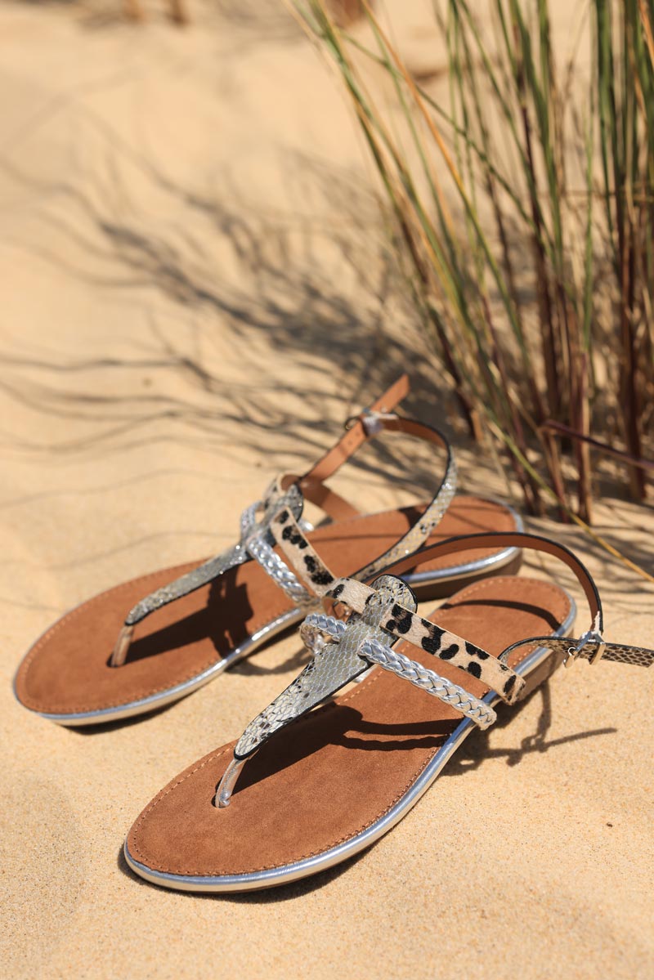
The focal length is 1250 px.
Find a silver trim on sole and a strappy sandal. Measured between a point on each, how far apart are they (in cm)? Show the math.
Silver trim on sole: pixel (265, 638), depth ≈ 53.1 cm
Strappy sandal: pixel (246, 588), depth ≈ 56.3 cm
Gap in the image plane ≈ 2.1 cm
Depth gap = 56.3 − 53.1 = 3.2 cm
Total distance = √(gap in the image plane² + depth gap²) = √(2.1² + 3.2²) = 3.8 cm
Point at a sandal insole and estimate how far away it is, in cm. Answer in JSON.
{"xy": [208, 614], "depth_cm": 55.0}
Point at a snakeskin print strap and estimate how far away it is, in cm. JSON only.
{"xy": [320, 675], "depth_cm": 45.5}
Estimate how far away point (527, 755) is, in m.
0.470
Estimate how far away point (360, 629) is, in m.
0.460
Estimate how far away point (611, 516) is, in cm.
58.4
